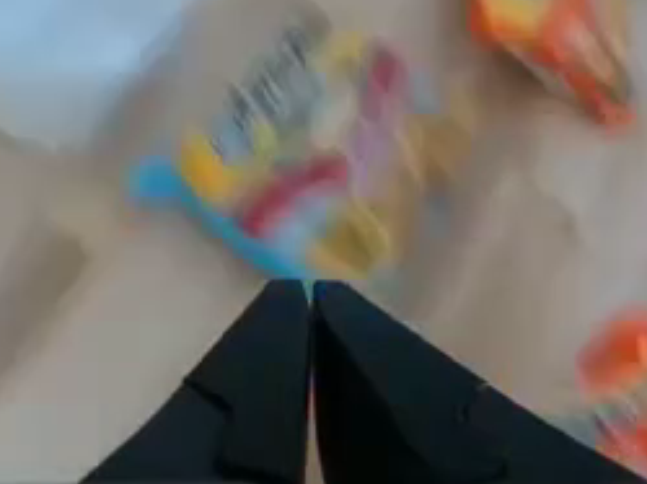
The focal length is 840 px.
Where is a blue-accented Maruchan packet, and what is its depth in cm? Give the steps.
Position in the image: (317, 166)
Edges: (227, 98), (426, 219)
Span in pixels = √((426 - 227)² + (219 - 98)²) = 233 px
True span ≈ 10.2 cm
Distance = focal length · true span / span in pixels = 840 · 10.2 / 233 = 36.8 cm
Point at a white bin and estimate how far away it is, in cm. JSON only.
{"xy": [29, 19], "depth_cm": 37.6}
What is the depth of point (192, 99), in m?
0.391
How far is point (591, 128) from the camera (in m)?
0.465
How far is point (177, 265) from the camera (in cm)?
35.1
